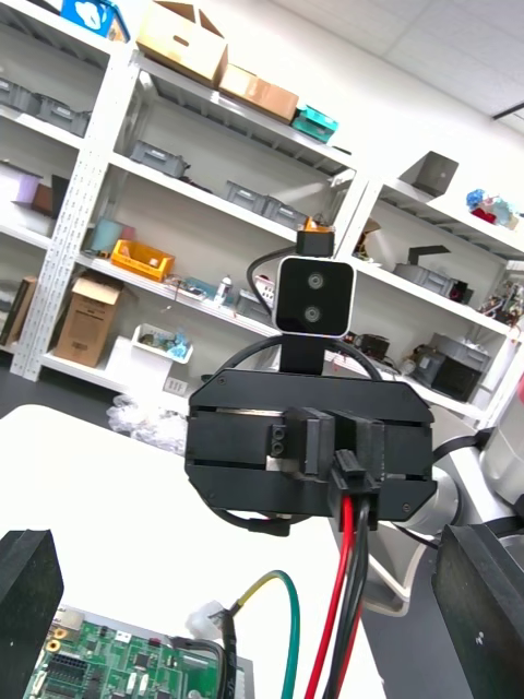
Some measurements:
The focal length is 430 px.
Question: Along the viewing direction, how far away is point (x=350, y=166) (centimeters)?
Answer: 243.1 cm.

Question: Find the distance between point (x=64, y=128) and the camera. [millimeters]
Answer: 2133 mm.

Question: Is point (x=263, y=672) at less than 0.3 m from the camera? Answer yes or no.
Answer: No.

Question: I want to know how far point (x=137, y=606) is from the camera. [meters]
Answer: 0.528 m.

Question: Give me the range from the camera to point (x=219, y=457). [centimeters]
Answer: 20.5 cm.

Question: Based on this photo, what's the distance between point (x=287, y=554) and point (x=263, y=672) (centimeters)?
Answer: 25.6 cm.

